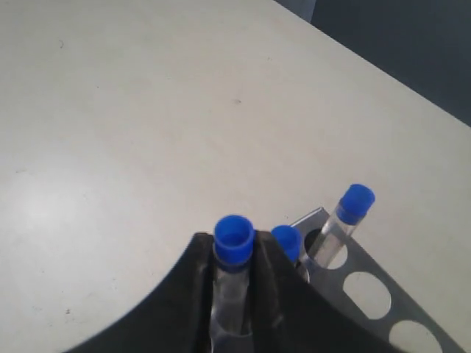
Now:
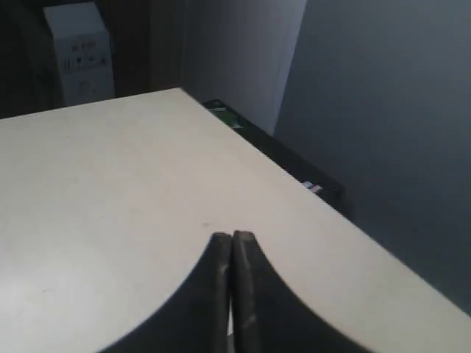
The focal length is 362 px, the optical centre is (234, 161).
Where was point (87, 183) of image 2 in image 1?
[77, 47]
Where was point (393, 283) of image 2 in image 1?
out of view
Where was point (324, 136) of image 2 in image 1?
[379, 17]
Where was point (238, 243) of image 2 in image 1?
on the gripper
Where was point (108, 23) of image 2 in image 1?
out of view
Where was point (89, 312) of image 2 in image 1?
[79, 198]
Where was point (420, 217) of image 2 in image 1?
out of view
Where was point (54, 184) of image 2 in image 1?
[35, 47]
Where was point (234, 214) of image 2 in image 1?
[272, 89]
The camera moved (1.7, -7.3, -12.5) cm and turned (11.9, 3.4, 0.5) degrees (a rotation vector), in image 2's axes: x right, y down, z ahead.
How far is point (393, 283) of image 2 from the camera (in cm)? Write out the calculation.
Same point in image 1: out of view, so can't triangulate
Depth ≈ 47.7 cm
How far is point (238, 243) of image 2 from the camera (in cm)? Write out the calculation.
Same point in image 1: it moves with the camera, so can't triangulate
Depth ≈ 10.6 cm
